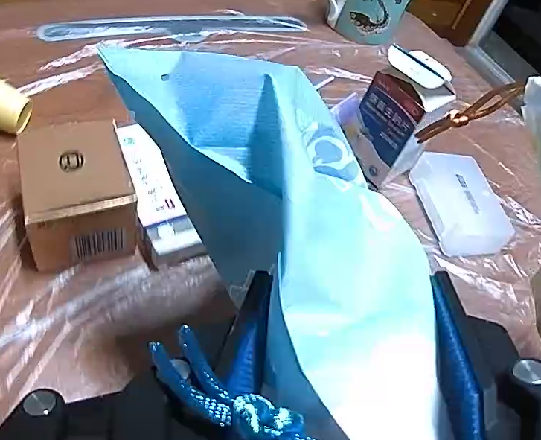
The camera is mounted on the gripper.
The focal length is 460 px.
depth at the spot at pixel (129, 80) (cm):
9.6
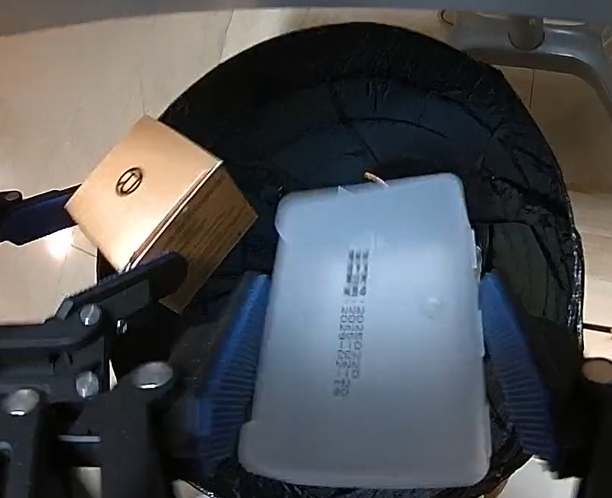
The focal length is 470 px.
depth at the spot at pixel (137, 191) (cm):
17.5
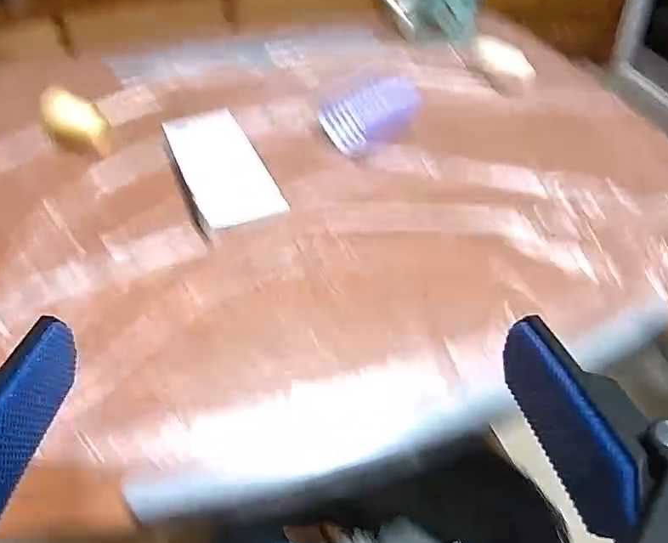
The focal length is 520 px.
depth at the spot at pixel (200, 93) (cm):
41.1
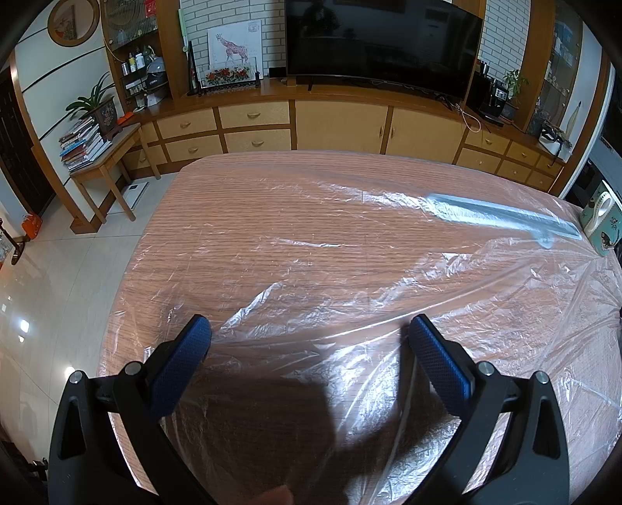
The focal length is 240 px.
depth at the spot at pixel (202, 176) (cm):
18.6
